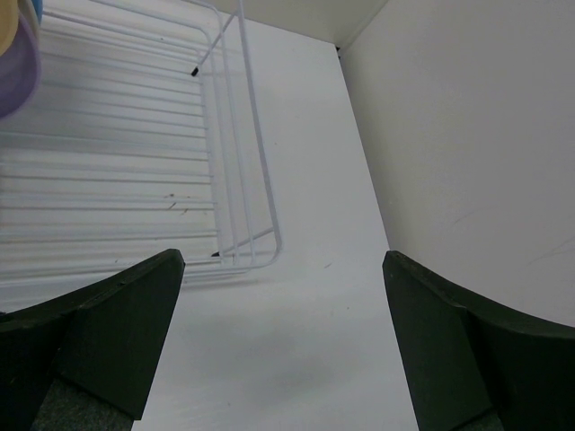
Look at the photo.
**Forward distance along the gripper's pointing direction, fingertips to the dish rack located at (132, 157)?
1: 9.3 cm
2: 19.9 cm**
2

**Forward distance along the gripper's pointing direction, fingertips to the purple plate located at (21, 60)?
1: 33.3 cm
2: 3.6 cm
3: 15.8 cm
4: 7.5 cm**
3

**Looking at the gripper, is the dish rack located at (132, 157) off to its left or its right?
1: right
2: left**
2

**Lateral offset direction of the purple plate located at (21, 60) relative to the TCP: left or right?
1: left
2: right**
1

